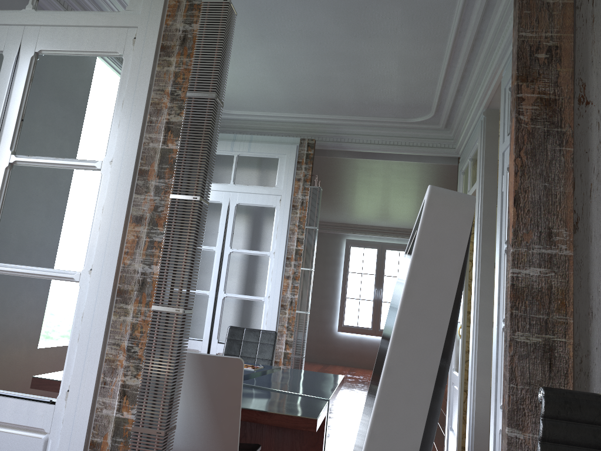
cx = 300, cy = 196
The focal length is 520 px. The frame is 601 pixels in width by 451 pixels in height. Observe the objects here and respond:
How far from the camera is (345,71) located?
4.14 meters

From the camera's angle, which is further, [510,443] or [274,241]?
[274,241]

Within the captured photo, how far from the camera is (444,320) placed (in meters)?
0.23

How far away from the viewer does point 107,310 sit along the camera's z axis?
1865 mm

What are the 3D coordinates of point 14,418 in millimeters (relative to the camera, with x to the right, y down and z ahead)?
(-1012, 788, 1841)

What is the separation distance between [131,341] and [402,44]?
2.73 meters

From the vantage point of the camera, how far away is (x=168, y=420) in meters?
1.73

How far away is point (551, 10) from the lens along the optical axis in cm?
175

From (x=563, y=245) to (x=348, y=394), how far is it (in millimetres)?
6326

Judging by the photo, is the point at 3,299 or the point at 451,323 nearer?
the point at 451,323

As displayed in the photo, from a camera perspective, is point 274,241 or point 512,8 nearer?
point 512,8

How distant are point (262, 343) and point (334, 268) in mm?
7234

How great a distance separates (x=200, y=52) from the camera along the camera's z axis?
2.00 meters

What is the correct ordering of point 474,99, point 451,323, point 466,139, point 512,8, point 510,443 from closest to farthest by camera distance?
point 451,323
point 510,443
point 512,8
point 474,99
point 466,139

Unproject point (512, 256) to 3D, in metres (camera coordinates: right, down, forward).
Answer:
(0.65, 0.19, 1.60)

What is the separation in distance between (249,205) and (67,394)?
11.2 ft

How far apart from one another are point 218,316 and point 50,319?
311 cm

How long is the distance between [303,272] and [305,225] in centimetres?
45

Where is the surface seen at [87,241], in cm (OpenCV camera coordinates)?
(-80, 17, 197)

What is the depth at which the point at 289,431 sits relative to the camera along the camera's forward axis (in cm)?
279

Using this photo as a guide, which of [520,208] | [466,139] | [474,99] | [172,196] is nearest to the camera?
[520,208]

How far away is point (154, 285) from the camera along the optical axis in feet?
6.06

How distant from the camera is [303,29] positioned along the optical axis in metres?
3.58
